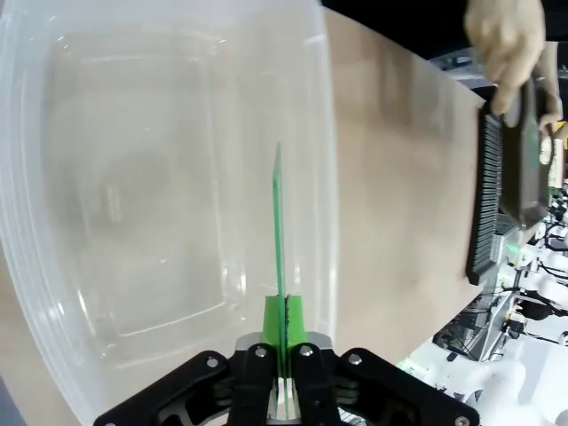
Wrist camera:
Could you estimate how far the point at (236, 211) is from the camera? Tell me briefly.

The camera sees the point at (236, 211) at a depth of 11.7 in.

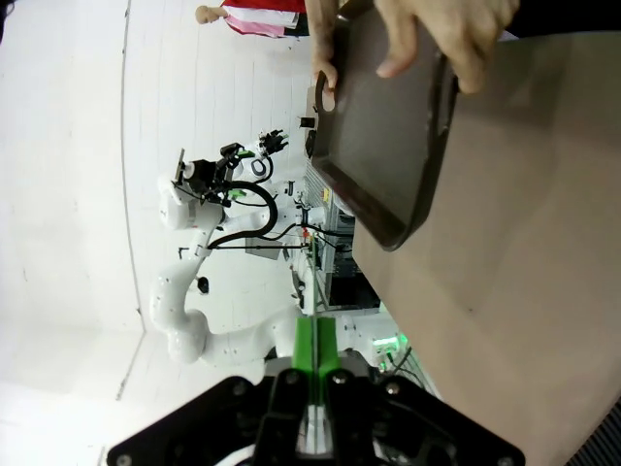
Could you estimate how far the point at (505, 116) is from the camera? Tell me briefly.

The camera sees the point at (505, 116) at a depth of 16.4 in.

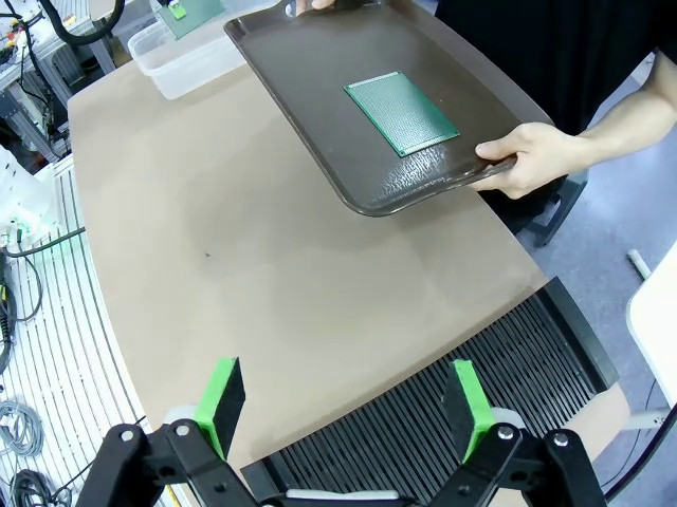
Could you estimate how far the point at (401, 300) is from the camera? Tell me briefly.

The camera sees the point at (401, 300) at a depth of 20.2 in.

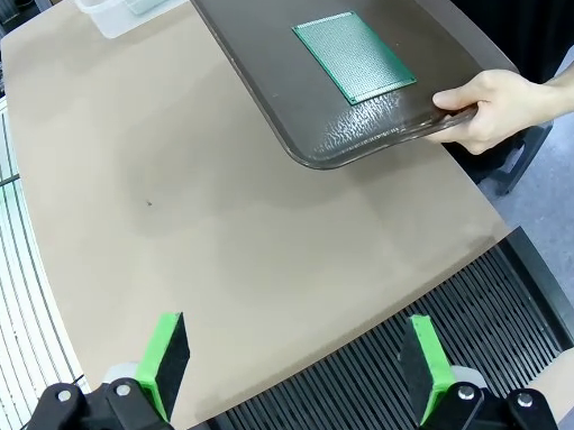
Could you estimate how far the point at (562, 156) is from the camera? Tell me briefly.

The camera sees the point at (562, 156) at a depth of 59.6 in.

